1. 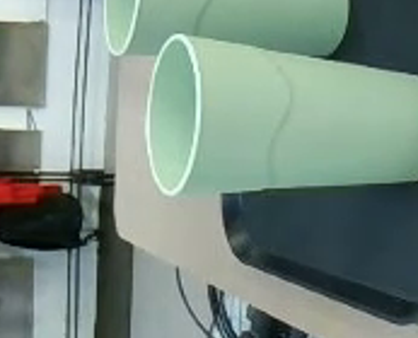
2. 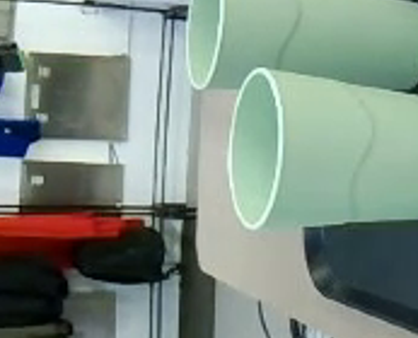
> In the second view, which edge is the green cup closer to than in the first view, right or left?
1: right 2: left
1
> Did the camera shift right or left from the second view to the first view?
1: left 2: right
2
